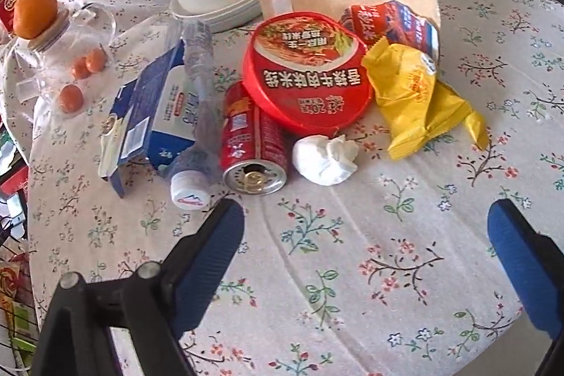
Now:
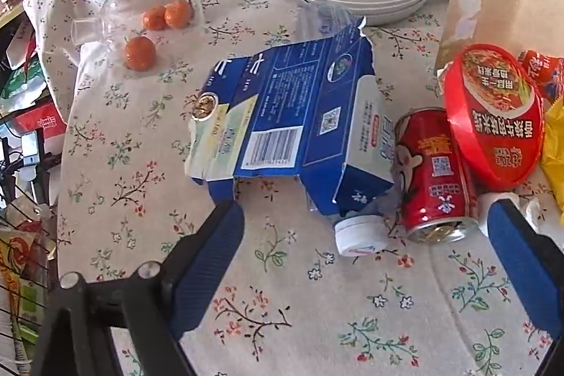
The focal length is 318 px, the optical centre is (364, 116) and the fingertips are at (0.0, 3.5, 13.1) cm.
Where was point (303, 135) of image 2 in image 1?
[148, 122]
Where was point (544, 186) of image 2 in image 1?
[380, 127]
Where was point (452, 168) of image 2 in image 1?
[247, 121]
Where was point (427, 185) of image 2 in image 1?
[227, 139]
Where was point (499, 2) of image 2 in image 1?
out of view
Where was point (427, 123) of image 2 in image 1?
[234, 91]
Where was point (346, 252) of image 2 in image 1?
[178, 203]
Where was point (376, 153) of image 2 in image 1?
[179, 120]
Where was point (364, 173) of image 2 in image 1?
[167, 135]
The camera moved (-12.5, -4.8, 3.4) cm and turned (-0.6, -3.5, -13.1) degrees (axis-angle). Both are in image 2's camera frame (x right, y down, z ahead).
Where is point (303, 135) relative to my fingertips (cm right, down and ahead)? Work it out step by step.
Match in image 1: (148, 122)
Lens distortion: too large to triangulate
Depth by eye ≈ 18.8 cm
Right of the camera = (x − centre x) × depth ÷ focal length = (303 − 364) × 18.8 ÷ 318 = -3.6 cm
Down from the camera = (y − centre y) × depth ÷ focal length = (135 − 116) × 18.8 ÷ 318 = 1.1 cm
Offset = (right, down, depth) − fingertips = (-3.6, 1.1, 18.8) − (0.0, 3.5, 13.1) = (-3.6, -2.4, 5.7) cm
Would closing now pinch that exact spot? no
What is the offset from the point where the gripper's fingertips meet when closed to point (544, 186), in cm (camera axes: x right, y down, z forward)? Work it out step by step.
Match in image 1: (380, 127)
Lens distortion: too large to triangulate
Depth by eye ≈ 23.6 cm
Right of the camera ≈ 15.4 cm
Down from the camera ≈ 6.0 cm
Offset = (right, down, depth) − fingertips = (15.4, 6.0, 23.6) − (0.0, 3.5, 13.1) = (15.4, 2.5, 10.5) cm
Would closing now pinch that exact spot? no
